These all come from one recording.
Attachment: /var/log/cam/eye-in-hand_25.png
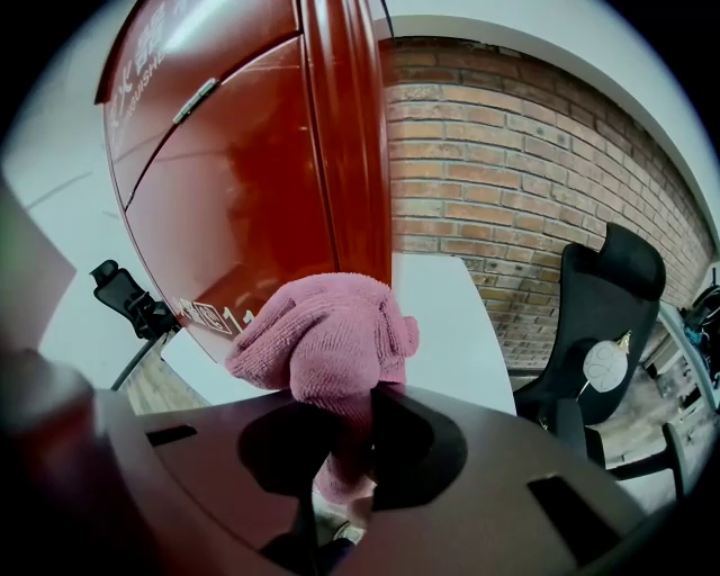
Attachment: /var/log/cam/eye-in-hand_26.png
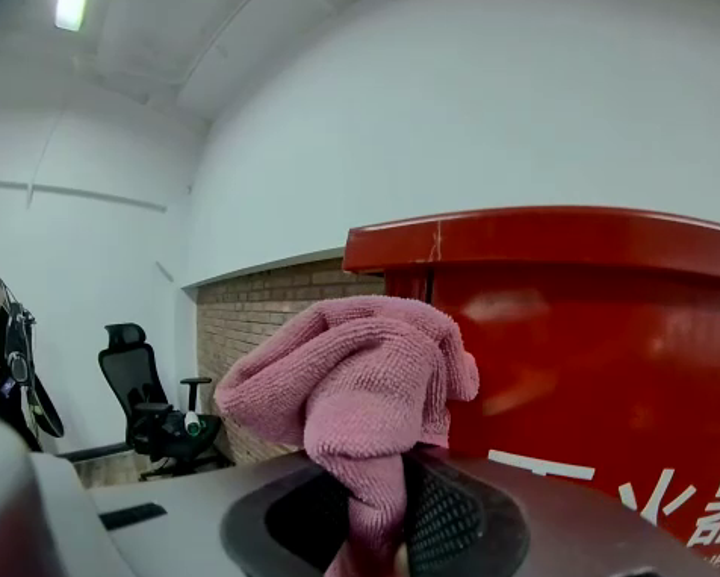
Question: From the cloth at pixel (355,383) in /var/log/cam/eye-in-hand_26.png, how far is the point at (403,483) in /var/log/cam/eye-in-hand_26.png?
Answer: 4.5 cm

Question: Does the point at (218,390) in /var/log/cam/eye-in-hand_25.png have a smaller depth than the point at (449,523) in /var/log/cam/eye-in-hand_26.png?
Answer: No

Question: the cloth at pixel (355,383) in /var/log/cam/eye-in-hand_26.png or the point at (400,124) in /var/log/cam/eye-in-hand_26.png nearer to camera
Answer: The cloth at pixel (355,383) in /var/log/cam/eye-in-hand_26.png

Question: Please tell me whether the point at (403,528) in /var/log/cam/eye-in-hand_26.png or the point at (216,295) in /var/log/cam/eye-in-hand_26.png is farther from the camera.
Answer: The point at (216,295) in /var/log/cam/eye-in-hand_26.png

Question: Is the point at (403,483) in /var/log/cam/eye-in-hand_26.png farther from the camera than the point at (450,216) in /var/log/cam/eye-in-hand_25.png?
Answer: No

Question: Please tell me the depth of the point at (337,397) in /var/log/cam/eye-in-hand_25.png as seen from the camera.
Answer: 7.3 cm

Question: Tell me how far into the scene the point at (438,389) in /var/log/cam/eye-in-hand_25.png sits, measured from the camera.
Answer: 22.8 cm

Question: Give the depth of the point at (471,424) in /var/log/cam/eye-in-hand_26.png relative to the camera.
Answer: 7.7 cm

